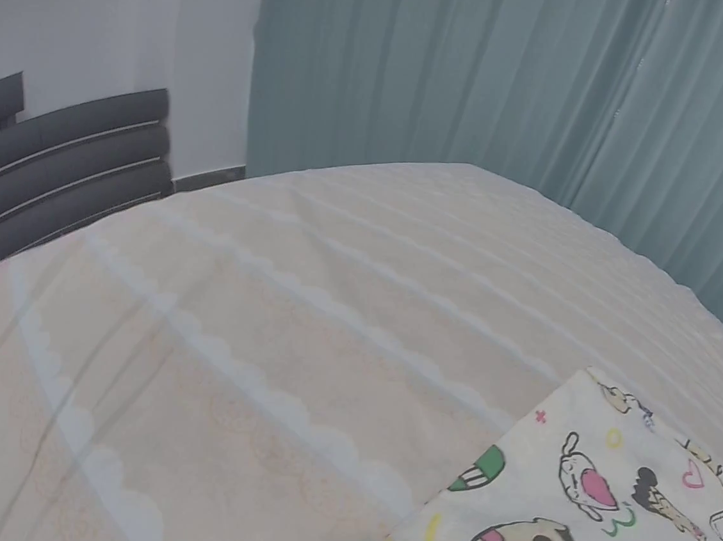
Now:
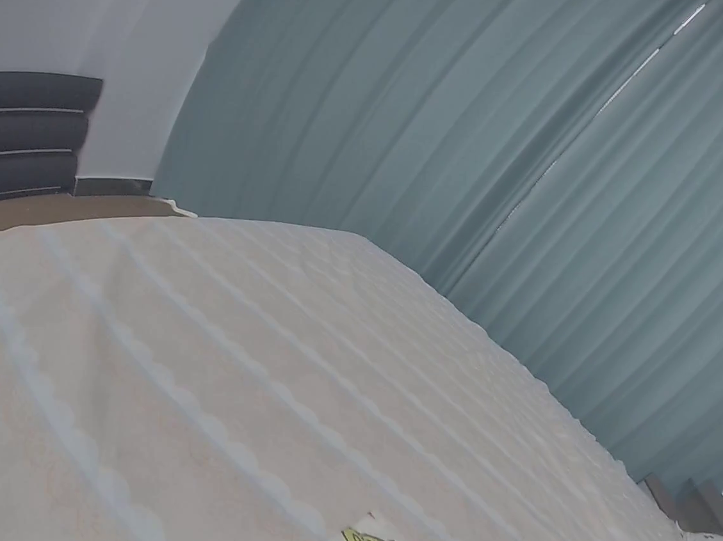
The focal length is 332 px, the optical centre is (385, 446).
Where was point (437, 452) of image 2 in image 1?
[619, 332]
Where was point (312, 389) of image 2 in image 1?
[504, 278]
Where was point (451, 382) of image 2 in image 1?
[608, 279]
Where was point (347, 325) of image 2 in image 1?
[505, 233]
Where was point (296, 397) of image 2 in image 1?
[495, 283]
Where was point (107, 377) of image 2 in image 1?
[341, 270]
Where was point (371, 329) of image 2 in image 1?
[525, 236]
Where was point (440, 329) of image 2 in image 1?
[579, 236]
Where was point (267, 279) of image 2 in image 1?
[422, 203]
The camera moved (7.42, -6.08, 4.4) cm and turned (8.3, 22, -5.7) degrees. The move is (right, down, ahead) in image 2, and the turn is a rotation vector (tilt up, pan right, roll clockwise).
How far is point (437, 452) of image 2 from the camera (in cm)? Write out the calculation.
Same point in image 1: (619, 332)
Lens distortion: too large to triangulate
Depth by eye ≈ 35.2 cm
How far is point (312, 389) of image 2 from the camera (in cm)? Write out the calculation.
Same point in image 1: (504, 278)
Lens distortion: too large to triangulate
Depth by eye ≈ 29.8 cm
